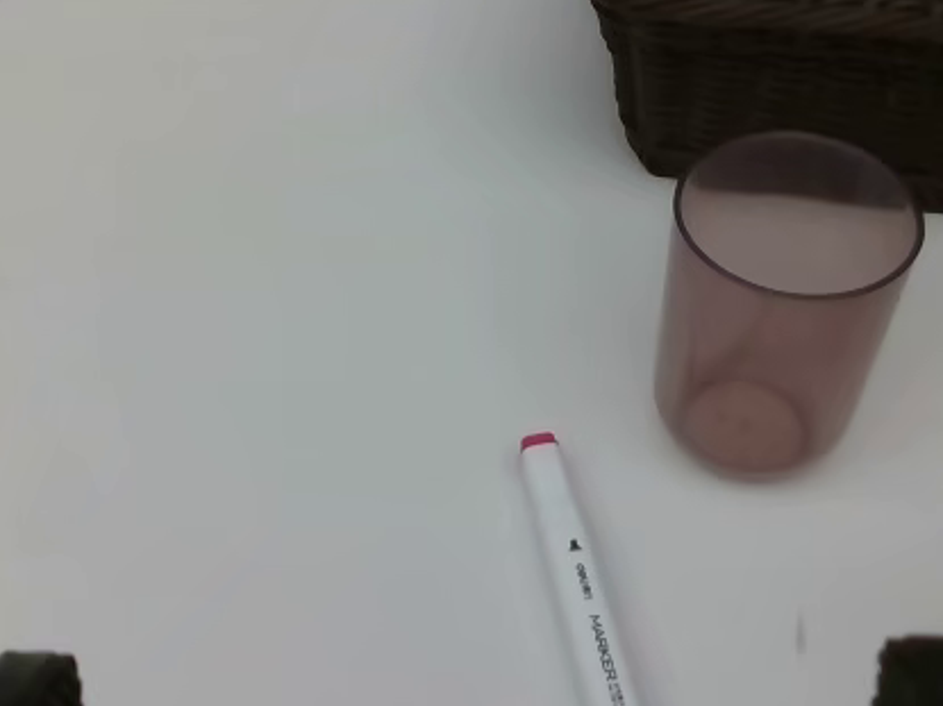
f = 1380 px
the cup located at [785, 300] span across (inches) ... 2.3
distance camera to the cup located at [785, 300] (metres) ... 0.340
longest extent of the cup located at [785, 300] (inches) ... 4.0
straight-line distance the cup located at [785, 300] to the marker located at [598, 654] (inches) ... 4.0
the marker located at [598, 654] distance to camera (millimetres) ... 358
